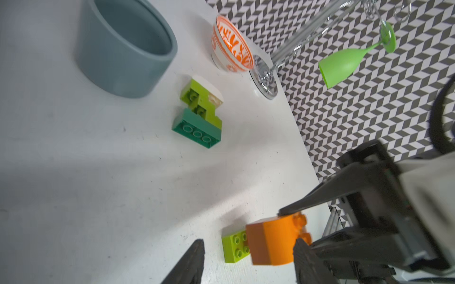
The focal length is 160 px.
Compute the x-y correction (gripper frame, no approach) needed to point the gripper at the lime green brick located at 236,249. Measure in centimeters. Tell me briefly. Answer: Go 0.8cm to the left and 11.8cm down.
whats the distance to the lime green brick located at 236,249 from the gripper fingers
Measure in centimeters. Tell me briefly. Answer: The lime green brick located at 236,249 is 14.0cm away.
